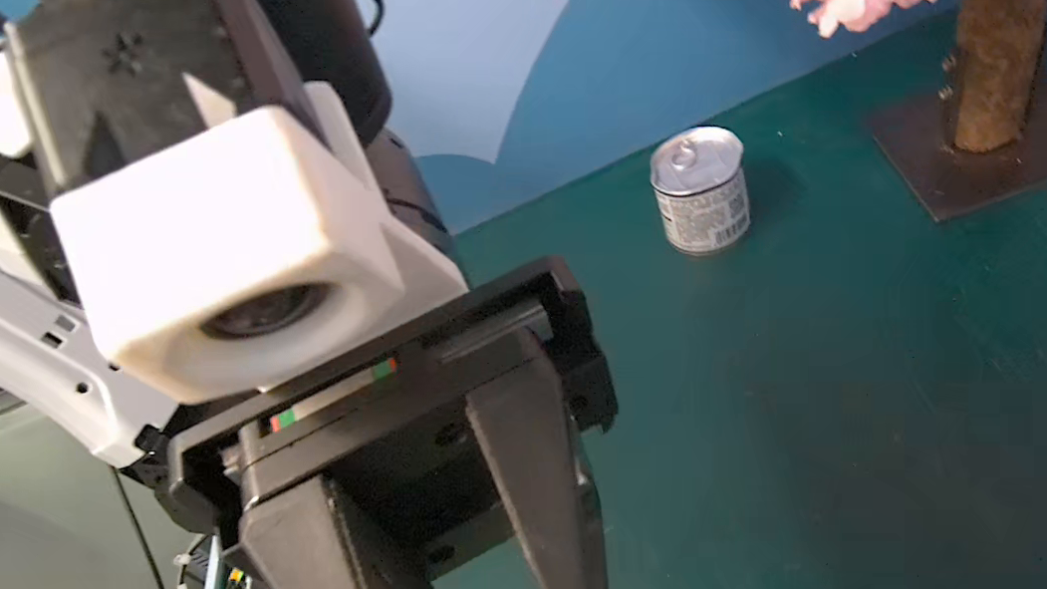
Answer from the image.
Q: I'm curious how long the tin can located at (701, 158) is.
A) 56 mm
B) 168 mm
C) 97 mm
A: C
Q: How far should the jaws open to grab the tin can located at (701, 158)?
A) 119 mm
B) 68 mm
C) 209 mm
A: B
